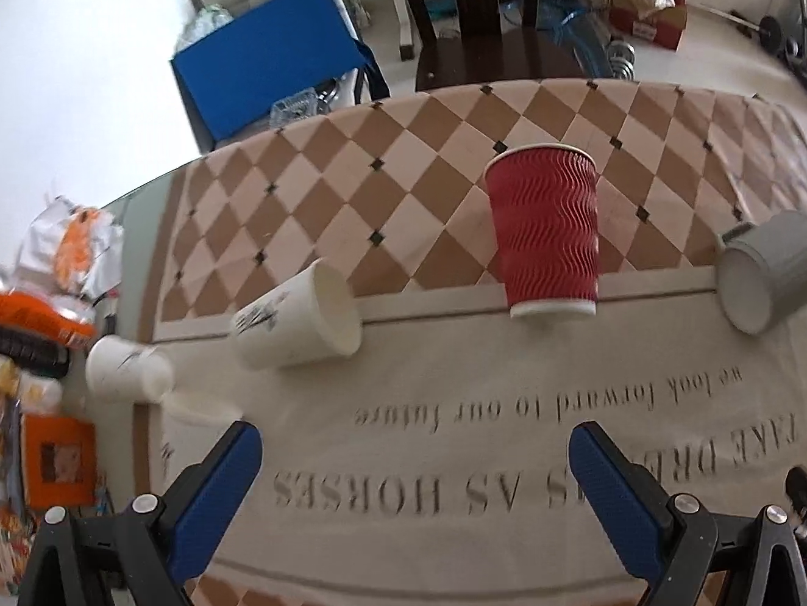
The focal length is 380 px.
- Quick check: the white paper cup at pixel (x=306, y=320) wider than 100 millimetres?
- nope
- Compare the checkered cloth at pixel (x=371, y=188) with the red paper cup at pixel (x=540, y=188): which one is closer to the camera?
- The red paper cup, by the look of it.
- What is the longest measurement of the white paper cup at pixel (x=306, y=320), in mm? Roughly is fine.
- 103 millimetres.
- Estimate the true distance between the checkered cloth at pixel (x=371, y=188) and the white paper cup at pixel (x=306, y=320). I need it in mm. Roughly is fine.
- I'd say 160 millimetres.
